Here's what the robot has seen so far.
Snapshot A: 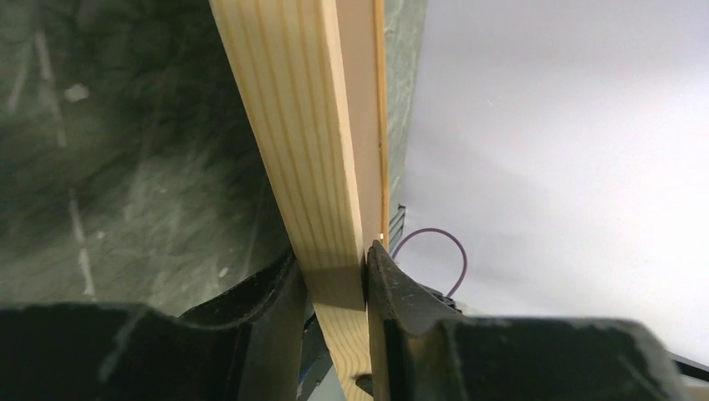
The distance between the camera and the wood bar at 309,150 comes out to 91 millimeters.
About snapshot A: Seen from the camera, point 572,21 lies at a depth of 583 millimeters.
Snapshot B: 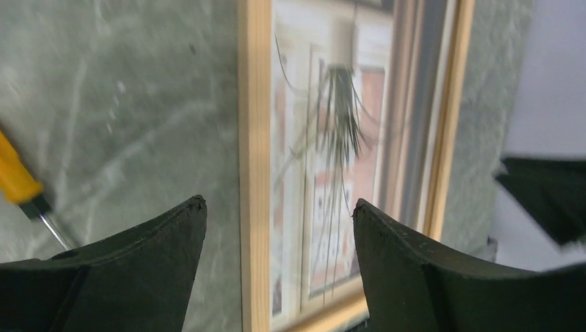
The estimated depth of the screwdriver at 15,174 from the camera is 169 millimeters.
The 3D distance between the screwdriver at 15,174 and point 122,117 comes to 68 millimeters.
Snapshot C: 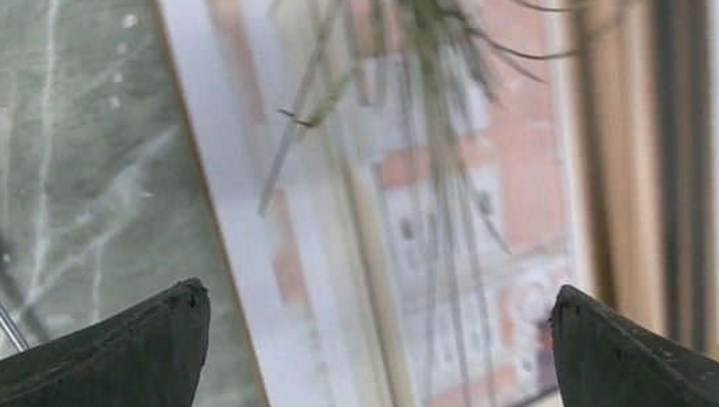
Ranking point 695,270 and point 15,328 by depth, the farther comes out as point 695,270.
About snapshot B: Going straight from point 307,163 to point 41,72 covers 219 millimeters.
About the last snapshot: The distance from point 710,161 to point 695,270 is 67 millimeters.
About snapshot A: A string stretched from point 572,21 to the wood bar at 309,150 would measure 677 millimeters.
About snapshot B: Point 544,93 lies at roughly 599 millimeters from the camera.
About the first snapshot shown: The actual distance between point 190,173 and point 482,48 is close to 609 millimeters.
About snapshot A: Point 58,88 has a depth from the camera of 132 millimeters.
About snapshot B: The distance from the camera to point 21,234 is 188 millimeters.
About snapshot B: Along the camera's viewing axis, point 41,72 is 178 millimeters out.
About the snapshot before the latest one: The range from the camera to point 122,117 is 207 millimeters.
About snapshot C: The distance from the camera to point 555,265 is 299 millimeters.
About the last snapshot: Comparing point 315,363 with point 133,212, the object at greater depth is point 315,363.
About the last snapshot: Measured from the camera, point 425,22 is 251 millimeters away.
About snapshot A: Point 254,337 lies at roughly 62 millimeters from the camera.
